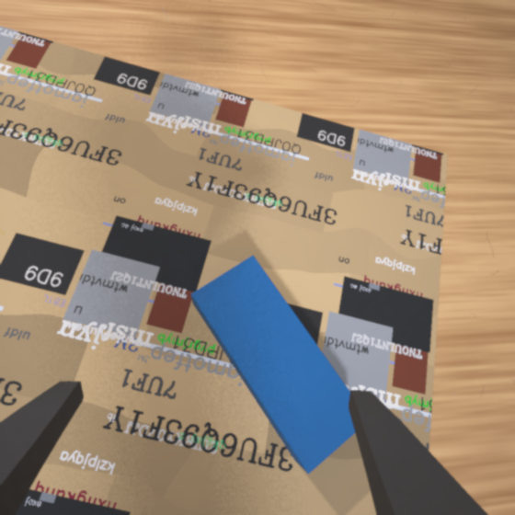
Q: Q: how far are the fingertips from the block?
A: 0.116 m
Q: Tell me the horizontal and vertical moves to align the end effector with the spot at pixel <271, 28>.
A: Right: 0.017 m, up: 0.132 m
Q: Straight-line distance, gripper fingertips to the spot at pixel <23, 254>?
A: 0.200 m
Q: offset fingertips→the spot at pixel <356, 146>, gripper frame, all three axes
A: Right: 0.084 m, up: 0.038 m, forward: 0.232 m
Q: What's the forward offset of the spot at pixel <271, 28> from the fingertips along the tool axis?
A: 0.298 m
